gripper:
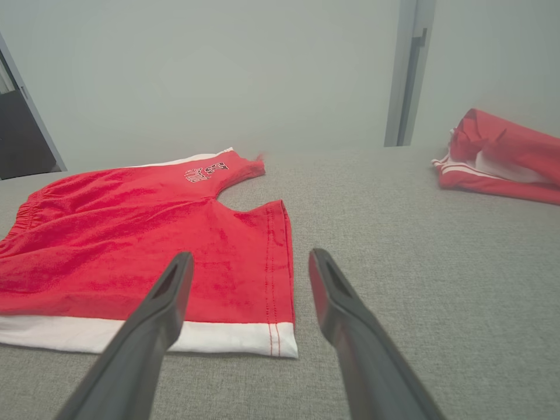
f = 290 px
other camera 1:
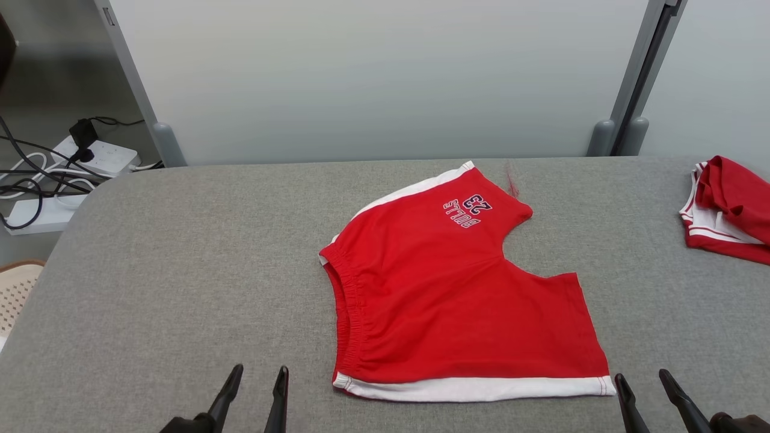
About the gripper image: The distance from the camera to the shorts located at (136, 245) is ten inches.
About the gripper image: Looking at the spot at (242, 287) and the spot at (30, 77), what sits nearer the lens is the spot at (242, 287).
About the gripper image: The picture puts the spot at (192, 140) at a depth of thirty-one inches.
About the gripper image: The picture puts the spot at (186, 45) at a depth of twenty-six inches.
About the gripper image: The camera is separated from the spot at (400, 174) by fourteen inches.
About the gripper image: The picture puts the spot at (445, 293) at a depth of eight inches.
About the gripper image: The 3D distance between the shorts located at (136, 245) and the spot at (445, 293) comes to ten inches.
